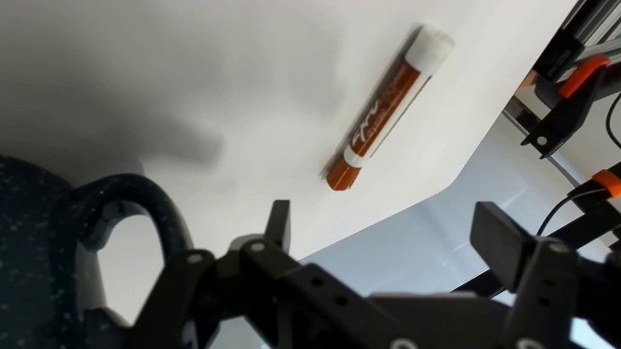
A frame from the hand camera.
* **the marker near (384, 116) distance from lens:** 20 cm
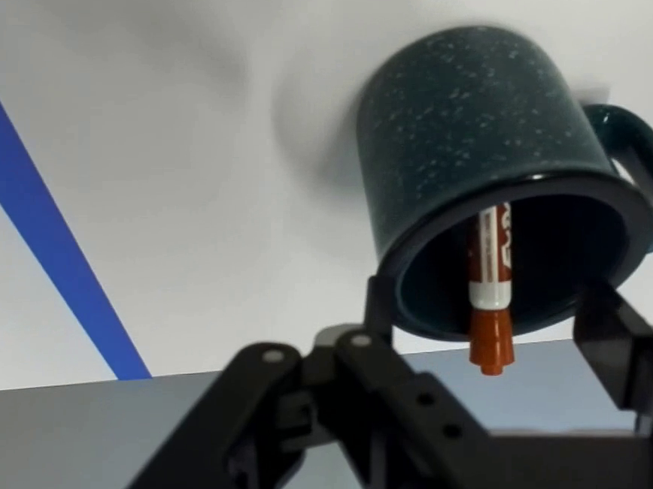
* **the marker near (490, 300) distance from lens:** 21 cm
